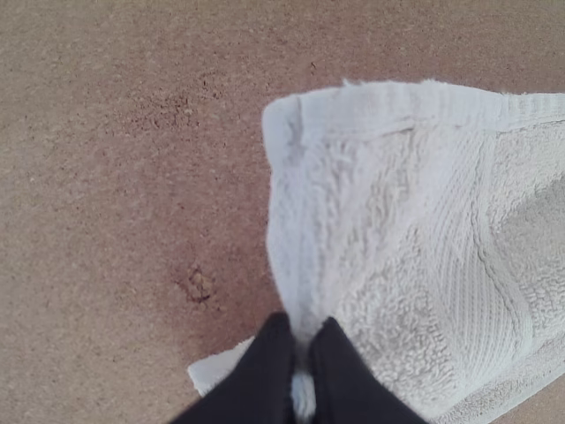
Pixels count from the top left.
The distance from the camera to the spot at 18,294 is 6.2 in.
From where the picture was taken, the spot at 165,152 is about 7.1 in away.
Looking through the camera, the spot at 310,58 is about 7.9 in away.
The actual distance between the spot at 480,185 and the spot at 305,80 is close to 3.4 in.
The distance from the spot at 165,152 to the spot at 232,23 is 2.5 in.
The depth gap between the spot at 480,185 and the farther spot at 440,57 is 2.2 in.
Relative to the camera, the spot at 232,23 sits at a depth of 7.6 in.
